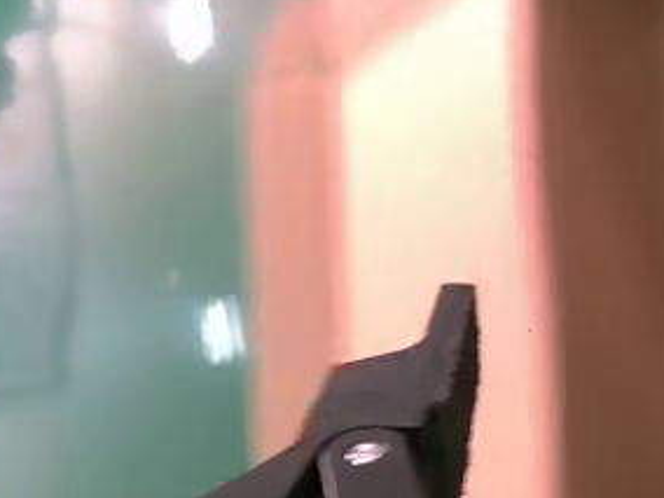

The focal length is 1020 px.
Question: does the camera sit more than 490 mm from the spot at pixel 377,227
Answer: no

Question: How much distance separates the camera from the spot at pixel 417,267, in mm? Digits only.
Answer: 363

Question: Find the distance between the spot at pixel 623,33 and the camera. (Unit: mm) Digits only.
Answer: 292

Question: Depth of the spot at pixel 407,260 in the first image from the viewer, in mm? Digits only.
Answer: 368

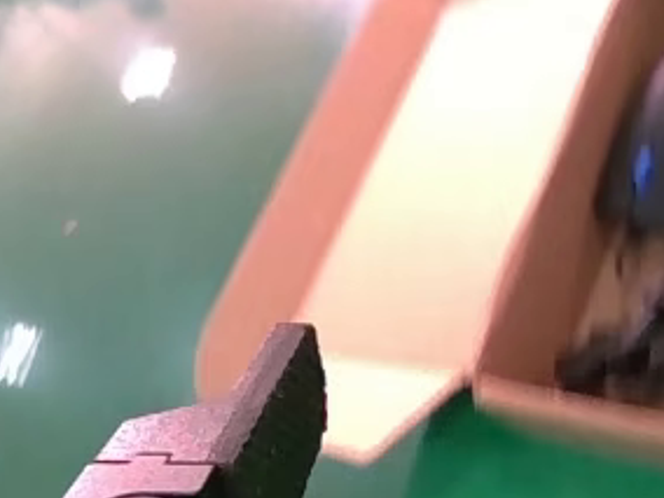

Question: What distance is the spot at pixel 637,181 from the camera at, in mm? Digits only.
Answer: 441

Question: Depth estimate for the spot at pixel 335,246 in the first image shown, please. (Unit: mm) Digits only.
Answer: 406

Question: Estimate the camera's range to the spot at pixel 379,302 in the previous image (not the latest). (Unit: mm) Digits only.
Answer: 380

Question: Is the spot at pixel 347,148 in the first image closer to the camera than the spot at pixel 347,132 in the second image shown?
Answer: yes

